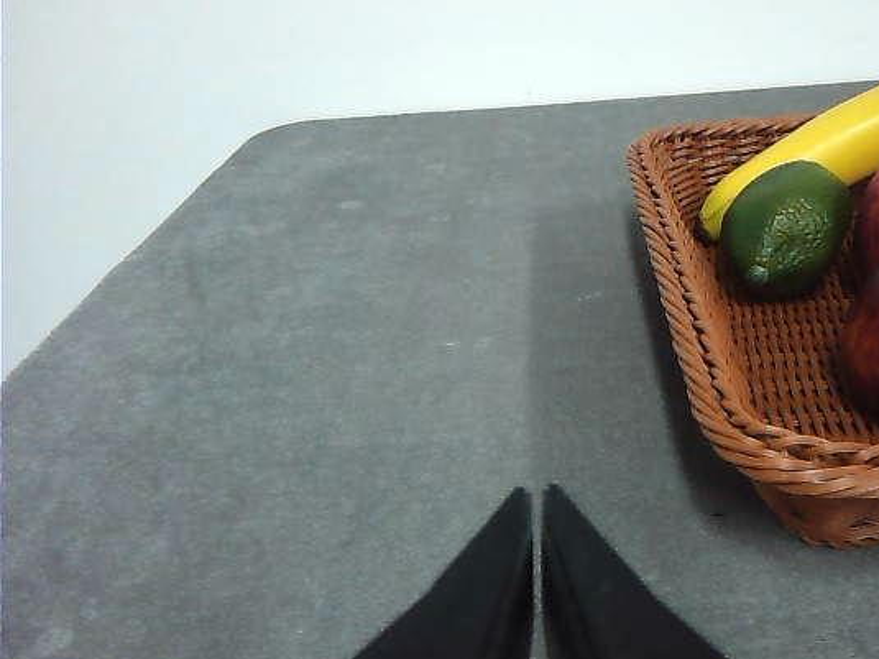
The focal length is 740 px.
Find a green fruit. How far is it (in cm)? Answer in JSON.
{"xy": [786, 222], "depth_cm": 33.9}
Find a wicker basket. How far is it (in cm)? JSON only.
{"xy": [845, 477], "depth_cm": 20.4}
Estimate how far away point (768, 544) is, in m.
0.26
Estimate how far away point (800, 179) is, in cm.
35.2
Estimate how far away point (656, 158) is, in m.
0.42
